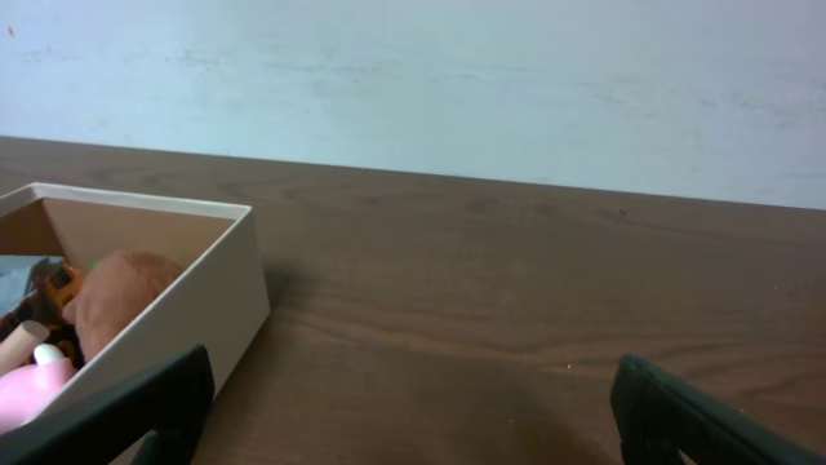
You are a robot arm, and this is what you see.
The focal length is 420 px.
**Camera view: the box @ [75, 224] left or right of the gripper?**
left

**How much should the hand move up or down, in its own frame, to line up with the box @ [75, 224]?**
down: 6.2 centimetres

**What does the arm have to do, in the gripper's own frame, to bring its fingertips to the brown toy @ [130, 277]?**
left: 16.4 centimetres, down: 5.4 centimetres and forward: 13.7 centimetres

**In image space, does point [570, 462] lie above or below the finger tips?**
below

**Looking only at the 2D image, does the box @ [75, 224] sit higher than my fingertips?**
yes

